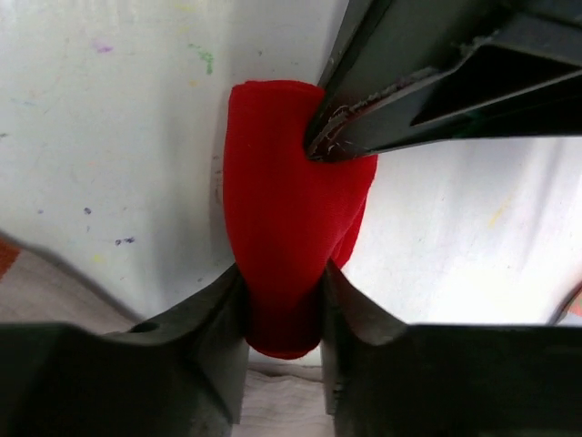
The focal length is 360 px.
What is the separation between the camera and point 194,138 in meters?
0.123

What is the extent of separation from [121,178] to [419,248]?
0.145 meters

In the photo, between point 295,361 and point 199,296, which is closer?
point 199,296

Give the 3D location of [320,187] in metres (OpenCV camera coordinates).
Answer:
(0.007, -0.009, 0.113)

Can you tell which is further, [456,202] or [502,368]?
[456,202]

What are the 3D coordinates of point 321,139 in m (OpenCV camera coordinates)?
(0.007, -0.023, 0.105)

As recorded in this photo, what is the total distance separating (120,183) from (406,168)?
12.0 cm

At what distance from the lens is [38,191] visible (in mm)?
111

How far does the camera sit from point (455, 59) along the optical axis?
0.173 feet

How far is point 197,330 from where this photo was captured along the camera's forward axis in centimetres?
7.2

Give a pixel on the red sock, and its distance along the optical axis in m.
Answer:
(274, 246), 0.110 m

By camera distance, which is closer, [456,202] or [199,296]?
[199,296]

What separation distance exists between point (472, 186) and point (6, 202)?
198 millimetres

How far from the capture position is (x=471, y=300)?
0.228m

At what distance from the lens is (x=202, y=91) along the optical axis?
0.389 feet

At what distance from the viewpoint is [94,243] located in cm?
12.3

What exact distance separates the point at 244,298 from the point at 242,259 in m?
0.012

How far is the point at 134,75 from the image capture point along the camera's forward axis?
0.109 metres
